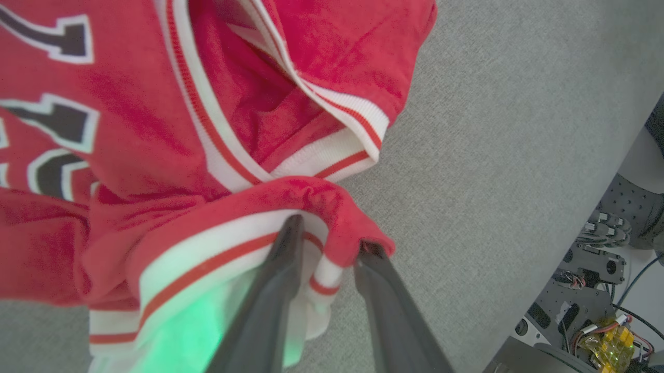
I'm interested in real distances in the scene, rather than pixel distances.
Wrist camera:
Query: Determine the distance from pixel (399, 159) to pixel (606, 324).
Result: The Euclidean distance from pixel (399, 159) to pixel (606, 324) measures 54.7 cm.
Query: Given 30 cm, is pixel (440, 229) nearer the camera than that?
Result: Yes.
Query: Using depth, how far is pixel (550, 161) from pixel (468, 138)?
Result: As the crow flies, pixel (550, 161) to pixel (468, 138) is 6.8 cm.
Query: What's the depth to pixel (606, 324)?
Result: From the look of it, pixel (606, 324) is 39.3 cm from the camera.
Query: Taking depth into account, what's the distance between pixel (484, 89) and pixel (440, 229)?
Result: From pixel (484, 89) to pixel (440, 229) it is 9.4 cm.
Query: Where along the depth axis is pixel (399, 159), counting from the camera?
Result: The range from the camera to pixel (399, 159) is 14.7 cm.
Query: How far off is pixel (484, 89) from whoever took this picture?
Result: The camera sees pixel (484, 89) at a depth of 16.1 cm.
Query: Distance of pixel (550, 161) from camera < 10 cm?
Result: No.
